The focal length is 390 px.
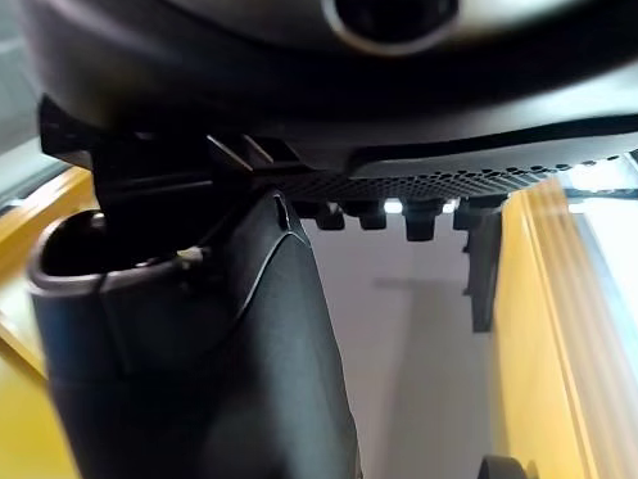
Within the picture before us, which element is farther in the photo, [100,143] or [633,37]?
[100,143]

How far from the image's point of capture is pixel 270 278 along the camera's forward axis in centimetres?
6.6

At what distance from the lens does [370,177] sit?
7.4 centimetres

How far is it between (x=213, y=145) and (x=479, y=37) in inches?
1.69

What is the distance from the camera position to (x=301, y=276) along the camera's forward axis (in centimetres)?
8.0

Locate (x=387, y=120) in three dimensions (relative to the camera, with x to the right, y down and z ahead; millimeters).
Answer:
(10, -17, 57)

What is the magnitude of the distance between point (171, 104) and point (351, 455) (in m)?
0.083

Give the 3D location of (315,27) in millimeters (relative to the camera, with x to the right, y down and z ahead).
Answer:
(0, -26, 51)

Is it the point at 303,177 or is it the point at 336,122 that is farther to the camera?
the point at 303,177

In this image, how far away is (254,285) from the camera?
6.0 cm

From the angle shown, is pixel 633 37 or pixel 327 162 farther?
pixel 327 162

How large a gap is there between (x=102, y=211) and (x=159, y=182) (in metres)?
0.012

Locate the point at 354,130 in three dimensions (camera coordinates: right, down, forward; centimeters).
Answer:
(0.5, -1.6, 5.8)

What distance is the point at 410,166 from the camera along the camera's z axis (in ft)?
0.229

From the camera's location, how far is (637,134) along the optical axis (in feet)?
0.192

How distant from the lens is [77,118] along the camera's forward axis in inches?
2.64

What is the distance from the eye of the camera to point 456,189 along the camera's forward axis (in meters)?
0.085

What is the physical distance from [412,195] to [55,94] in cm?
6.9

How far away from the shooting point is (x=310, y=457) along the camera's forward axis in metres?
0.069

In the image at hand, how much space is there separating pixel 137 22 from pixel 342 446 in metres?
0.083

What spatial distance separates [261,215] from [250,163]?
0.041 ft
